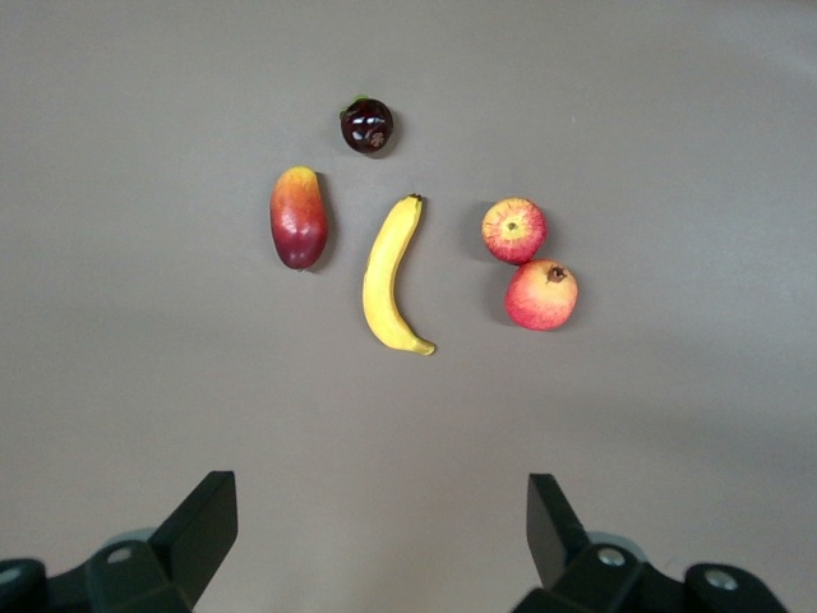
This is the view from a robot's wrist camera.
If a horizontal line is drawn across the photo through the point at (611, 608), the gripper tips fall above it.
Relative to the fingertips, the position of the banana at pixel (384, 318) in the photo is higher.
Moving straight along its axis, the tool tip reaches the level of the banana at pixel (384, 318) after 42.9 cm.
